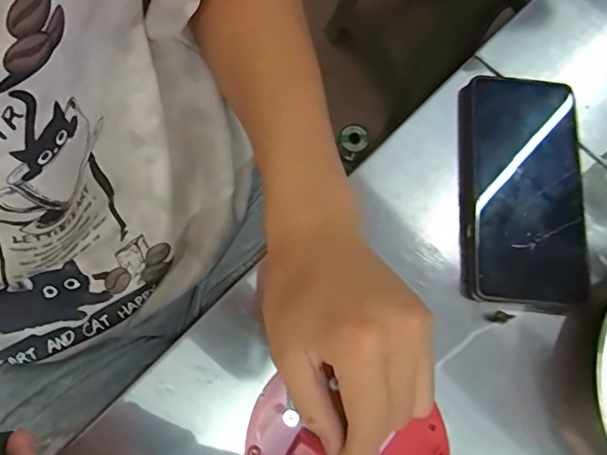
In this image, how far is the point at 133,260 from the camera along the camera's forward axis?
372 mm

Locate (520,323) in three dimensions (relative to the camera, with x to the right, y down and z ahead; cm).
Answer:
(15.1, 6.7, 33.3)

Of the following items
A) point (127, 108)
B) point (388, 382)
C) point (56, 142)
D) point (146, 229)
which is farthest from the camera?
point (146, 229)

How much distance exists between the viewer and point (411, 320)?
22.3 centimetres

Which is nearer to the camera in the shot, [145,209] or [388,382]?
[388,382]

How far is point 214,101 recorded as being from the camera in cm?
38.9

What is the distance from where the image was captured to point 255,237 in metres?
0.45

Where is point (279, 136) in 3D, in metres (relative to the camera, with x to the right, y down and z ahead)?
(-0.015, -0.055, 0.289)

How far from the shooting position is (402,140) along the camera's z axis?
0.34 metres

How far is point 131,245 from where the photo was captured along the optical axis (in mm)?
373

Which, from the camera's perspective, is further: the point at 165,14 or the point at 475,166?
the point at 475,166

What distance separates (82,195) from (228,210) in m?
0.13

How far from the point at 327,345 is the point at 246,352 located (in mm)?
296

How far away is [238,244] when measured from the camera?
1.480 feet

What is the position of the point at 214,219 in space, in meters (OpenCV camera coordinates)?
(-0.078, -0.007, 0.409)

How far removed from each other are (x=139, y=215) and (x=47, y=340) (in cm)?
12.6

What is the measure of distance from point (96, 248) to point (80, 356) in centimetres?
11.2

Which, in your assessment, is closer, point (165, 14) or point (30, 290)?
point (165, 14)

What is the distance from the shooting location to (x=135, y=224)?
0.37m

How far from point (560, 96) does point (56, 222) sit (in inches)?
14.17

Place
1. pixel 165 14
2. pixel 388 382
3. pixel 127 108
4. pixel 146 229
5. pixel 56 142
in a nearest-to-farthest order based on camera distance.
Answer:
1. pixel 388 382
2. pixel 56 142
3. pixel 165 14
4. pixel 127 108
5. pixel 146 229

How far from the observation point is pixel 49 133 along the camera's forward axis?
0.25 m

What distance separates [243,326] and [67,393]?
177 mm
